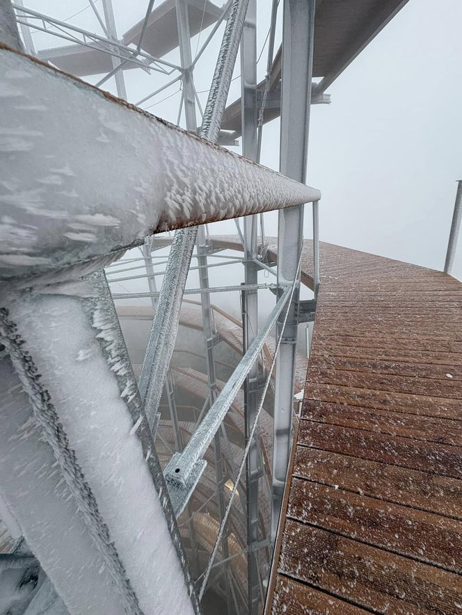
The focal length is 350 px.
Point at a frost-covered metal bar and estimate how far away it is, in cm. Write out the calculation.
Pixel: (208, 428)
Edges: (172, 503), (287, 286)
Span in pixels = √((287 − 172)² + (503 − 286)²) = 246 px
True span ≈ 101.8 cm
Distance from the camera = focal length × true span / span in pixels = 350 × 101.8 / 246 = 144.8 cm
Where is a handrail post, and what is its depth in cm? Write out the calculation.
Pixel: (316, 247)
Edges: (316, 201), (316, 298)
Span in pixels = 298 − 201 = 97 px
True span ≈ 119.8 cm
Distance from the camera = focal length × true span / span in pixels = 350 × 119.8 / 97 = 432.3 cm
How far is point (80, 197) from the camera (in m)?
0.466
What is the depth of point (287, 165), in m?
3.413
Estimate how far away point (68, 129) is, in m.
0.458
